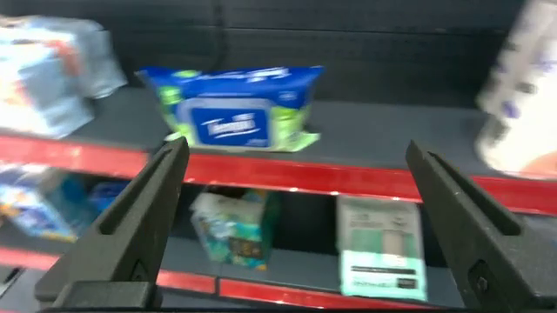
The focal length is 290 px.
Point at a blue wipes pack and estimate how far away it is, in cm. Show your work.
Location: (237, 109)
Opposite edges: (162, 109), (308, 108)
Size in pixels = sqrt((308 - 162)^2 + (109 - 108)^2) = 146 px
Actual size: about 18.3 cm
Depth = focal length * actual size / size in pixels = 290 * 18.3 / 146 = 36.3 cm
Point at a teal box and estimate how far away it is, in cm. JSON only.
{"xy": [235, 216], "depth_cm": 56.3}
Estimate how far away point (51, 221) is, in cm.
74.9
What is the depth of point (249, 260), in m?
0.667
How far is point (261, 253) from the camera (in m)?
0.626
